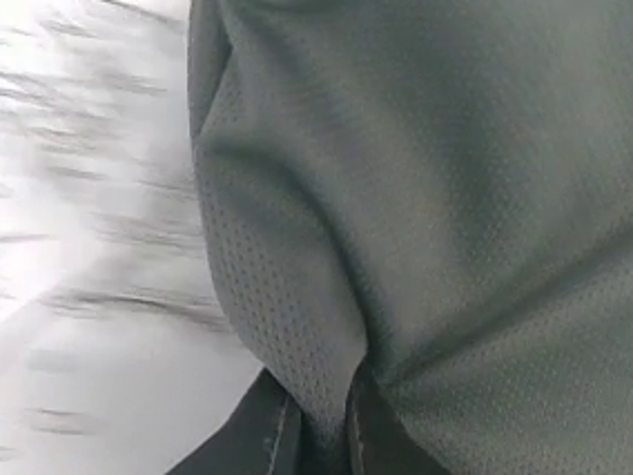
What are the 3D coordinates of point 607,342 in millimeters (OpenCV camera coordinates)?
(52, 19, 155)

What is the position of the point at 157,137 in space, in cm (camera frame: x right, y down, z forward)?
(-2.7, -1.7, 15.2)

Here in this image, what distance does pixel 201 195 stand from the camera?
135 mm

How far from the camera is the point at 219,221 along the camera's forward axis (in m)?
0.134

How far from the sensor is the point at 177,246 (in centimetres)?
15.4

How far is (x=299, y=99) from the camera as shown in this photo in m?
0.138

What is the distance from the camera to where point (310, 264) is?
0.136 meters

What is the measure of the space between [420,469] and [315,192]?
5.6 cm

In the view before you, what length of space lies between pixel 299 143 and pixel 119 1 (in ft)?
0.139

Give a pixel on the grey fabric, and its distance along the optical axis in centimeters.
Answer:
(569,137), 14.8 centimeters

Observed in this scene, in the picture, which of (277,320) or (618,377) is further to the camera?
(618,377)

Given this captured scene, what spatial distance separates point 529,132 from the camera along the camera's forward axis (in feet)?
0.483

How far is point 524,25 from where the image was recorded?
0.472 feet

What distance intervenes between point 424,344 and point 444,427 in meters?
0.018

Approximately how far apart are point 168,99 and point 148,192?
0.016 m

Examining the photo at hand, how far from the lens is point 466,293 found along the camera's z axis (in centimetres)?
14.6

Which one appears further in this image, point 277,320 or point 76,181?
point 76,181

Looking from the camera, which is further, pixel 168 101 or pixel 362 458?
pixel 168 101
